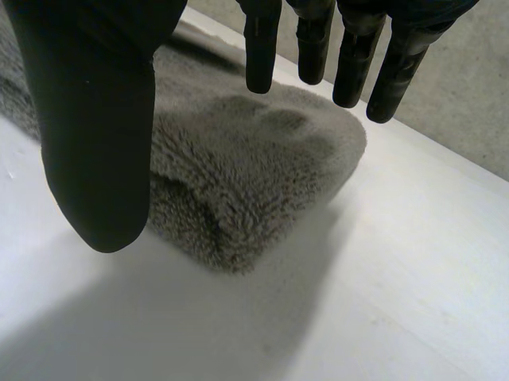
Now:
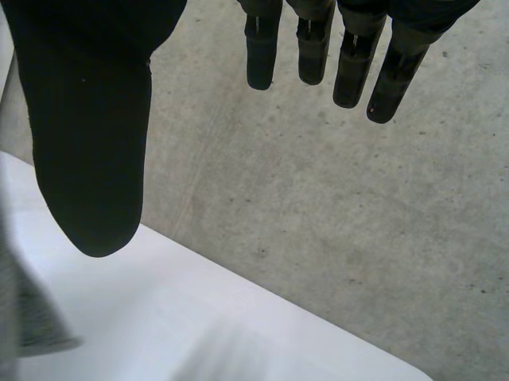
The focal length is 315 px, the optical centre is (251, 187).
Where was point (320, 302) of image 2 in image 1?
[477, 144]
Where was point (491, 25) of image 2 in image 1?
out of view
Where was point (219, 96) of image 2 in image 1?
out of view
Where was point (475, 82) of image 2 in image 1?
out of view
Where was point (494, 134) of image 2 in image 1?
out of view
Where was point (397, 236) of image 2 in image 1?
out of view
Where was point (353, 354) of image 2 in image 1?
out of view
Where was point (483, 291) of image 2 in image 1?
out of view
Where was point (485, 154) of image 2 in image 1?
out of view
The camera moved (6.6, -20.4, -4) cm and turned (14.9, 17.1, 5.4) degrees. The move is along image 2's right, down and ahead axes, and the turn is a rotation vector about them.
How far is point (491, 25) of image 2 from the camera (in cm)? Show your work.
Match in image 1: out of view, so can't triangulate
Estimated depth ≈ 57.1 cm
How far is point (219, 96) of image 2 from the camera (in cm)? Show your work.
Match in image 1: out of view, so can't triangulate
Estimated depth ≈ 69.6 cm
